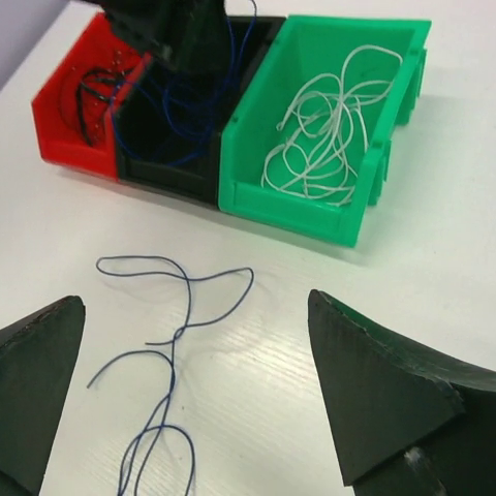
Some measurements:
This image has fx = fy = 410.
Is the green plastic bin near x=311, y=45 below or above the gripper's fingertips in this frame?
above
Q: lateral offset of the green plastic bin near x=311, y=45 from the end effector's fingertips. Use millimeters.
right: 99
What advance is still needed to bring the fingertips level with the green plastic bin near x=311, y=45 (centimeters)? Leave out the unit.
29.4
